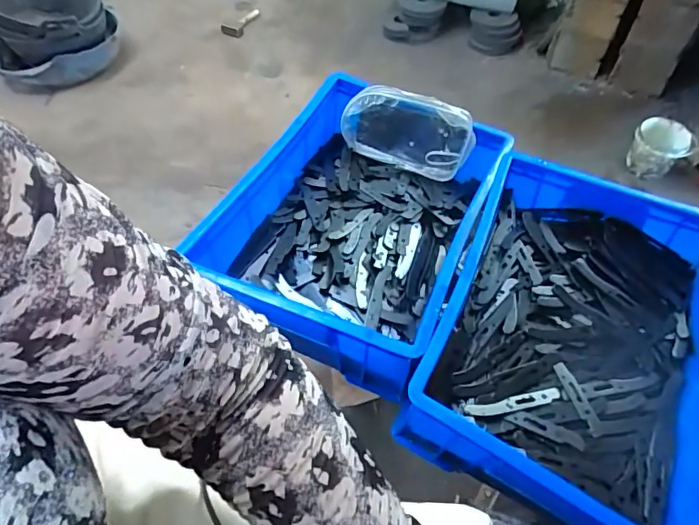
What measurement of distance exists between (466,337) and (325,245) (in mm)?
217

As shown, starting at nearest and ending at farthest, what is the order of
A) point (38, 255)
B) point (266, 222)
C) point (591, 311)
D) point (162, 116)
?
point (38, 255) < point (591, 311) < point (266, 222) < point (162, 116)

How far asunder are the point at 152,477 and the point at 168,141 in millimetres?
1586

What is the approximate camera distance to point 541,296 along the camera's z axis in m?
0.635

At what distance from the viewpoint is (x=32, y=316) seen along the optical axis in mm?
186

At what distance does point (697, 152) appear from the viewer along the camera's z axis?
169.8 centimetres

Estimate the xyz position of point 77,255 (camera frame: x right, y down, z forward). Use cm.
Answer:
(-10.8, -0.3, 19.7)

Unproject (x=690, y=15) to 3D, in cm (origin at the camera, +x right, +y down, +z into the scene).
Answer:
(121.5, -88.0, 163.9)

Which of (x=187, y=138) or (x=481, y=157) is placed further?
(x=187, y=138)

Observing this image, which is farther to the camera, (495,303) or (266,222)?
(266,222)

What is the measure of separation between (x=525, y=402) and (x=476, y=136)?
381 mm

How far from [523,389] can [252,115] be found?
1.541m

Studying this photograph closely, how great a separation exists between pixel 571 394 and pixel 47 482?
52.9 centimetres

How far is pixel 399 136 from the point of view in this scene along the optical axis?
736 millimetres

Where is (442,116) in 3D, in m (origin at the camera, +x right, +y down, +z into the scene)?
(0.137, -0.215, 0.695)

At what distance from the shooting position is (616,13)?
1.785 m

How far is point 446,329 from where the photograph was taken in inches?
20.44

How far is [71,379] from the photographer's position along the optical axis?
0.687 feet

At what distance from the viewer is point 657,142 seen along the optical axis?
62.50 inches

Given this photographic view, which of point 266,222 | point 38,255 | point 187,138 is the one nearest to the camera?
point 38,255

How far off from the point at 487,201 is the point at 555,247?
0.125 m

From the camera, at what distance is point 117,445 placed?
1.114ft

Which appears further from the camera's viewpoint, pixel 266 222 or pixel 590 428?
pixel 266 222
